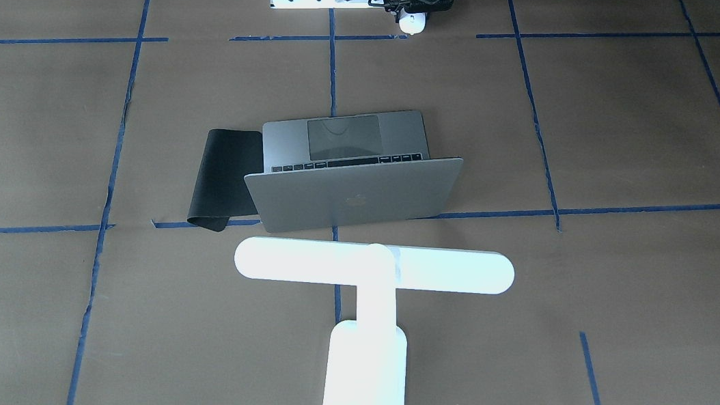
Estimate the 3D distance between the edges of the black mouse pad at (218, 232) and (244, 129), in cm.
19.9
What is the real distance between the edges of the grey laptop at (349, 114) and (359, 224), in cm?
21.6
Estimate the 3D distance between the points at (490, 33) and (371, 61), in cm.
27.3
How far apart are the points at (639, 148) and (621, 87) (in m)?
0.14
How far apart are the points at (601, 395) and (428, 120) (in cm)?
54.3
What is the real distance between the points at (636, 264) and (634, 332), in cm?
11.4
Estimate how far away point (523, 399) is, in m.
0.73
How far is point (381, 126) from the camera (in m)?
0.91
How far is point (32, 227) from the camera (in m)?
0.81
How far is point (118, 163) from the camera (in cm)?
85.8
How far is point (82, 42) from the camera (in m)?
0.97
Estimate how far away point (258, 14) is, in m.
1.02
